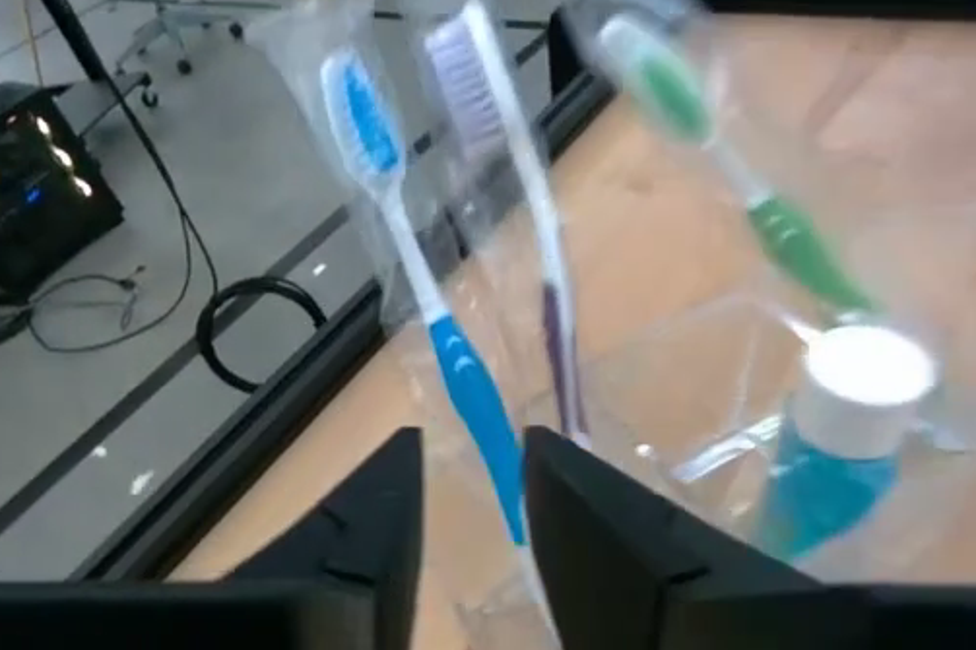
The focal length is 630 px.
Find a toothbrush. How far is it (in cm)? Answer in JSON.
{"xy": [782, 233], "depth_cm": 27.7}
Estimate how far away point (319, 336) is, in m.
0.285
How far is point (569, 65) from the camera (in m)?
0.459
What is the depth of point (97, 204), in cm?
214.6
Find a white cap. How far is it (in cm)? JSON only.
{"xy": [868, 369], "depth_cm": 12.6}
